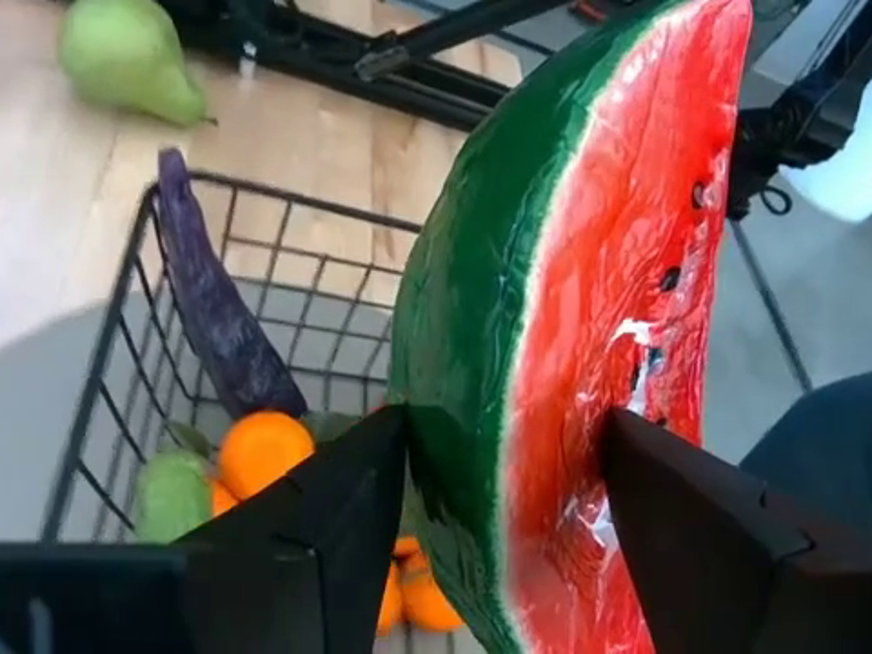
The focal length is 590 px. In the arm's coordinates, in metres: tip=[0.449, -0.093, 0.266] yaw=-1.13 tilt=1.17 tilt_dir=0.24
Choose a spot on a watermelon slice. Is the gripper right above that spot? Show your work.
Watermelon slice: pixel (576, 273)
Where the gripper would land: (508, 434)
Offset right in the picture: about -0.007 m (as if seen from straight overhead; perspective puts the point's pixel right of the landing spot)
Offset up in the picture: about 0.004 m
Picture right, in the arm's axes = (cos(yaw), sin(yaw)) = (cos(-1.13), sin(-1.13)) = (0.427, -0.904)
Picture up, in the arm's axes = (-sin(yaw), cos(yaw)) = (0.904, 0.427)
Move = offset right * picture right + offset up * picture up = -0.007 * (0.427, -0.904) + 0.004 * (0.904, 0.427) = (0.001, 0.008) m
New position = tip + move = (0.449, -0.093) + (0.001, 0.008) = (0.450, -0.085) m
Distance to move = sqrt(0.001^2 + 0.008^2) = 0.008 m
Lined up (within 0.02 m)? 0.008 < 0.02, so yes
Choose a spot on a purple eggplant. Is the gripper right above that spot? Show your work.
Purple eggplant: pixel (215, 293)
Where the gripper would land: (508, 434)
Offset right in the picture: about -0.072 m
Offset up in the picture: about 0.149 m
Picture right, in the arm's axes = (cos(yaw), sin(yaw)) = (cos(-1.13), sin(-1.13)) = (0.427, -0.904)
Picture up, in the arm's axes = (-sin(yaw), cos(yaw)) = (0.904, 0.427)
Move = offset right * picture right + offset up * picture up = -0.072 * (0.427, -0.904) + 0.149 * (0.904, 0.427) = (0.104, 0.129) m
New position = tip + move = (0.449, -0.093) + (0.104, 0.129) = (0.553, 0.036) m
Distance to move = sqrt(0.104^2 + 0.129^2) = 0.166 m
Lined up (within 0.02 m)? 0.166 >= 0.02, so no
